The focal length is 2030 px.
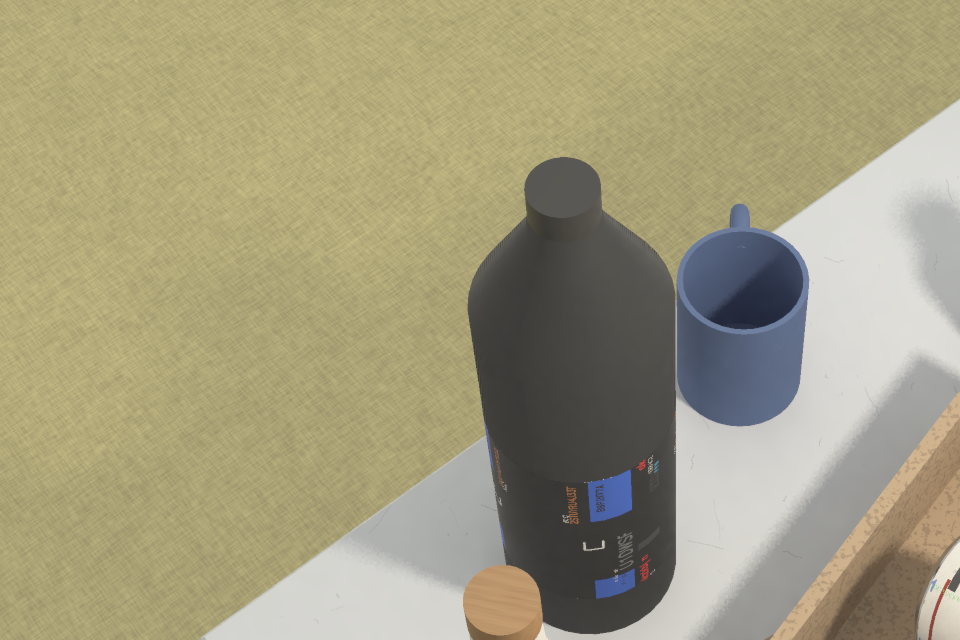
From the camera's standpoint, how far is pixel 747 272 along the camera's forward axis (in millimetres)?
1075

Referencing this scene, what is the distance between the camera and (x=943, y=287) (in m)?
1.123

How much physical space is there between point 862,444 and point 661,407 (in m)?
0.230

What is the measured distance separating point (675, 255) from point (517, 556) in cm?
93.0

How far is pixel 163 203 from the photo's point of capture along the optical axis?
6.468 ft

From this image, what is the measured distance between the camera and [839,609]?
3.232 feet

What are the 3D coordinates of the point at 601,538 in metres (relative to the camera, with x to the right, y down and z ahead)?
(0.056, 0.101, 0.939)

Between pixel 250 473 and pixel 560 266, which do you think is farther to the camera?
pixel 250 473

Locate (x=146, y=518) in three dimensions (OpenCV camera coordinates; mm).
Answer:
(-292, 174, 1775)

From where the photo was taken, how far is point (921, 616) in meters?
0.914

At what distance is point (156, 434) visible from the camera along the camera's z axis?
5.982ft

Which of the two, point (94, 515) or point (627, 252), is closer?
point (627, 252)

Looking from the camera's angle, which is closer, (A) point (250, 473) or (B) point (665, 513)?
(B) point (665, 513)

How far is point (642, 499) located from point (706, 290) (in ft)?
0.621

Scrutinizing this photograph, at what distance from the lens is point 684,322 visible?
3.401 ft

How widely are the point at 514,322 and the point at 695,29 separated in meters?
1.266

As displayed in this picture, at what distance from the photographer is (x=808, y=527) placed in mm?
1047
